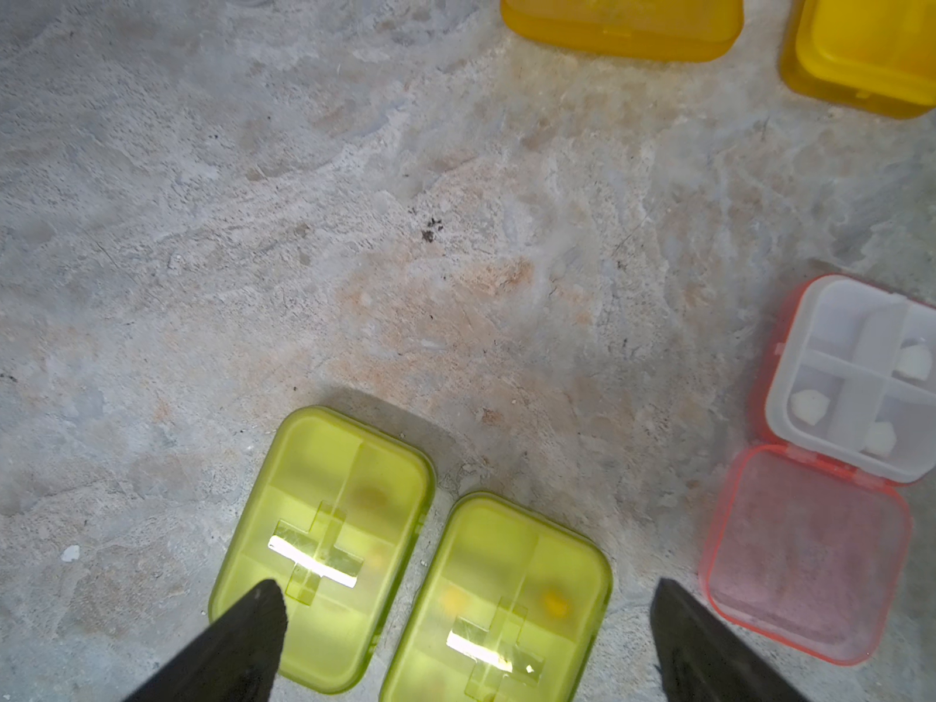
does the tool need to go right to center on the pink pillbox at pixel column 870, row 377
Yep.
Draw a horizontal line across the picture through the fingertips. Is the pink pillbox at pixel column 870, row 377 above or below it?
Above.
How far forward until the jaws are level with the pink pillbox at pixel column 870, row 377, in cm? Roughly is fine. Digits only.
8
